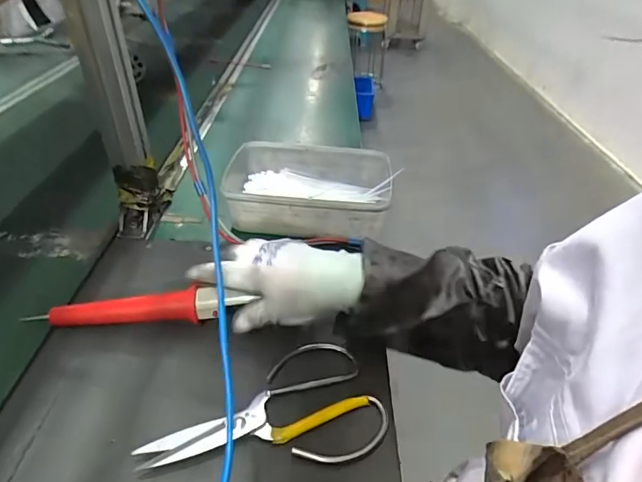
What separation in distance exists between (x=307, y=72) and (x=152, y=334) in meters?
0.911

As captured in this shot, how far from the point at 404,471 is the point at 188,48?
49.56 inches

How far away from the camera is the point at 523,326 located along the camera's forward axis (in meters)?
0.299

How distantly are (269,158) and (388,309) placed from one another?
0.382 m

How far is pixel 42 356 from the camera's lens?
1.359 feet

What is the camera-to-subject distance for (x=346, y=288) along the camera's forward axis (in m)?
0.362

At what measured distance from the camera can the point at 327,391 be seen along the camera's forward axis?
397 millimetres

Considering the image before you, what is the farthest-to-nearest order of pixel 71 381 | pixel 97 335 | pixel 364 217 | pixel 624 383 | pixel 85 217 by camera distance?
pixel 85 217 → pixel 364 217 → pixel 97 335 → pixel 71 381 → pixel 624 383

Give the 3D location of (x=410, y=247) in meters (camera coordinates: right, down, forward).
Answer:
(0.490, 0.033, 2.351)

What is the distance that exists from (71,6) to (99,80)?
78mm

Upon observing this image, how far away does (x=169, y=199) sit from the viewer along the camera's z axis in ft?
2.130

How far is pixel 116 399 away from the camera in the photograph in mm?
382

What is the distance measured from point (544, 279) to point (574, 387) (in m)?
0.066

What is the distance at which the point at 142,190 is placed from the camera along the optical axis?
565 millimetres

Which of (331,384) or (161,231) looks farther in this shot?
(161,231)

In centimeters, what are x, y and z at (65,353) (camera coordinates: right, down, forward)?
(-24.9, 10.9, 41.8)

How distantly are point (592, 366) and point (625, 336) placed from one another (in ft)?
0.067

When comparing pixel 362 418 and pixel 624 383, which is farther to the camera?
pixel 362 418

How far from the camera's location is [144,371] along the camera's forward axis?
15.87 inches

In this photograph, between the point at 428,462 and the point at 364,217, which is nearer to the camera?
the point at 364,217

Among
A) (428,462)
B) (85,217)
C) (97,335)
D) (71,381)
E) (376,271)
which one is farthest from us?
(428,462)

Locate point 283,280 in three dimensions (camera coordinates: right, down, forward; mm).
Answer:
(-32, 34, 371)

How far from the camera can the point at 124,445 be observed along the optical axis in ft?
1.153
